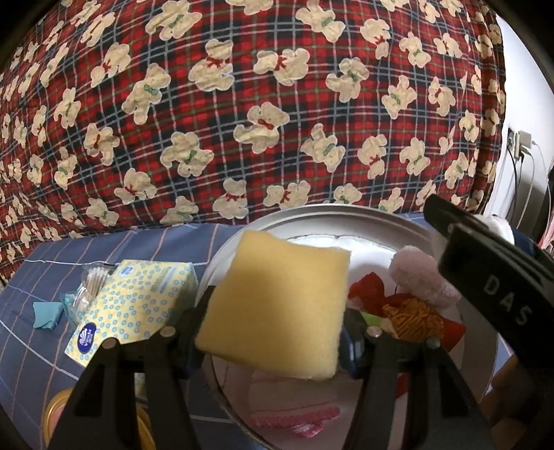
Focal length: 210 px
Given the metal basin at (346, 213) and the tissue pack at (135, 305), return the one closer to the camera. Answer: the tissue pack
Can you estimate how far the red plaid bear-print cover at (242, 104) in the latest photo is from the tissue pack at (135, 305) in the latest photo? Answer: approx. 10.2in
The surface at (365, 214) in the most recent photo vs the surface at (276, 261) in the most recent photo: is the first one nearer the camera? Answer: no
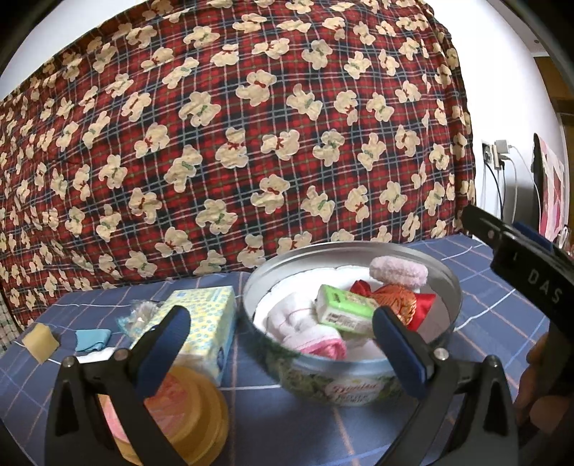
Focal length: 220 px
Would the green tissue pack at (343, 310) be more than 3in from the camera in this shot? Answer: yes
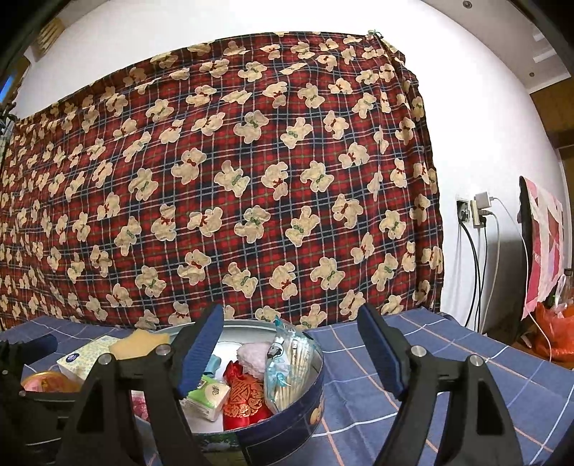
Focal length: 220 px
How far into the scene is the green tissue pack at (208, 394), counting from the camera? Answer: approx. 6.9in
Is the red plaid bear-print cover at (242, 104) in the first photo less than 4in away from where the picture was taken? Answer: no
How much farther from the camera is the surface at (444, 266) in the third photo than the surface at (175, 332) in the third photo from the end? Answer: 18.4in
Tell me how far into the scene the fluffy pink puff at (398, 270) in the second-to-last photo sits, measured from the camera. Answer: approx. 9.0in
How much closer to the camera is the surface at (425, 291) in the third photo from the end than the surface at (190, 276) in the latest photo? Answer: 11.3in
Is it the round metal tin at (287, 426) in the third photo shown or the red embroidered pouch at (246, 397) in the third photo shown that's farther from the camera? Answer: the red embroidered pouch
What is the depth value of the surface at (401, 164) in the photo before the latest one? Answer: approx. 16.9in
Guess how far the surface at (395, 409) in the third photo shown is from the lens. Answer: approx. 7.3in
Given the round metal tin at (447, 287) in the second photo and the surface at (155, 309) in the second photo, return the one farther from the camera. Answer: the surface at (155, 309) in the second photo
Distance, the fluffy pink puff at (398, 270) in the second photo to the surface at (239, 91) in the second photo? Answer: approx. 15.3in
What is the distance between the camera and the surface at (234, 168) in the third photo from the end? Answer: approx. 11.5in
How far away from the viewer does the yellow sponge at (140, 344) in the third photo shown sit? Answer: approx. 7.5in
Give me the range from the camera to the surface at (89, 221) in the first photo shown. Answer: approx. 11.8in
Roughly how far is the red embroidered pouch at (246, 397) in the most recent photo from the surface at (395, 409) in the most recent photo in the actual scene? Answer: approx. 6.9in
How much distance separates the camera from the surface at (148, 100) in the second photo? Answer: approx. 11.7in
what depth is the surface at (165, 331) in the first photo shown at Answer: approx. 2.8in
